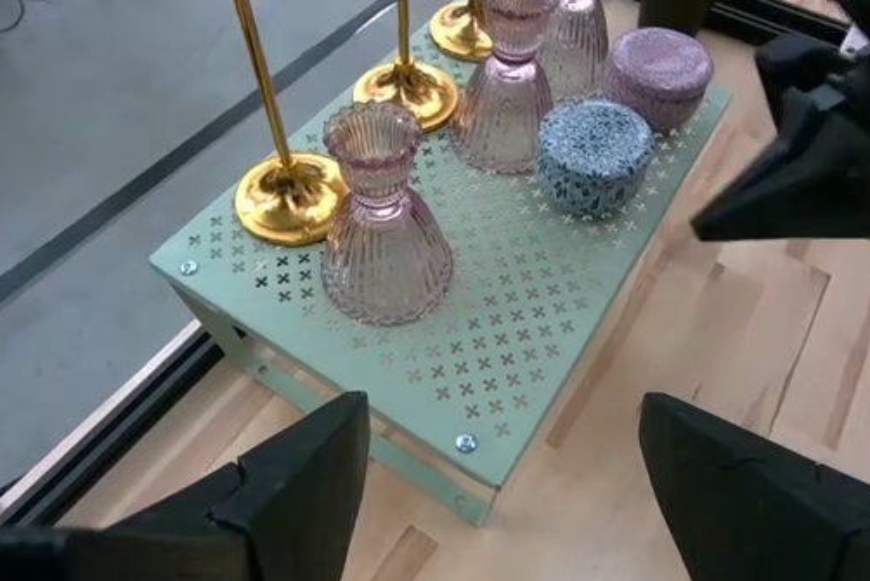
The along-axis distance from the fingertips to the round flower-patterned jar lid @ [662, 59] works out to 26.7 cm.
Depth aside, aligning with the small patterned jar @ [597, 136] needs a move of 6.3 cm right and 4.5 cm up.
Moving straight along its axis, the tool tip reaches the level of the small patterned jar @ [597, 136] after 21.5 cm.
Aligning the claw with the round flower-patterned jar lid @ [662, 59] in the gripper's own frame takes 11.1 cm right and 8.6 cm up.
